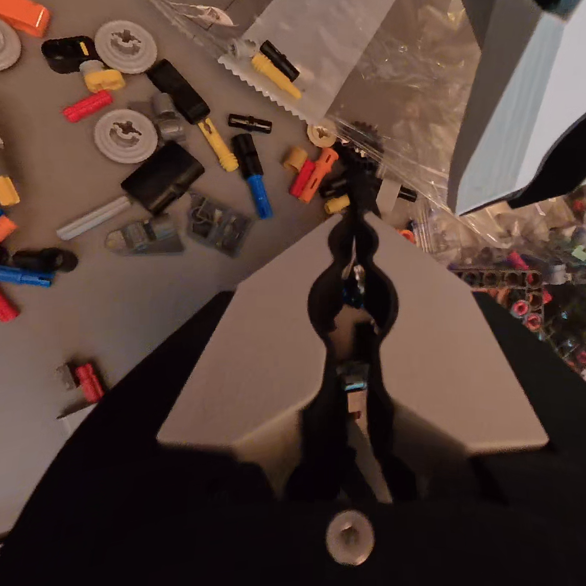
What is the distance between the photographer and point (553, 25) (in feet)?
0.185

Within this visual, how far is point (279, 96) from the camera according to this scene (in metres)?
0.148

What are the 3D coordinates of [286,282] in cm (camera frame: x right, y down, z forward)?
(-0.1, -0.3, 9.9)

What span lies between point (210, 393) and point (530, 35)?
82mm

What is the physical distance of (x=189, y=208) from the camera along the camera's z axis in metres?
0.155

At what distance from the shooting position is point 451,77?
0.178 metres

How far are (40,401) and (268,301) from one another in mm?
93

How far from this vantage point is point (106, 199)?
0.488ft

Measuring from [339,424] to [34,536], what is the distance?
10.6cm

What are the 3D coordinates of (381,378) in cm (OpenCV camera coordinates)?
(1.7, 1.5, 7.5)

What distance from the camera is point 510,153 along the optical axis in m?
0.085

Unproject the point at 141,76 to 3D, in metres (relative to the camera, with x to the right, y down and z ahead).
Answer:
(-0.053, -0.079, 0.151)

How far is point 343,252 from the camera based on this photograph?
12.1 centimetres

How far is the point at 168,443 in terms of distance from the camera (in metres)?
0.070

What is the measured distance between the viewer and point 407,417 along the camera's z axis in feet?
0.225
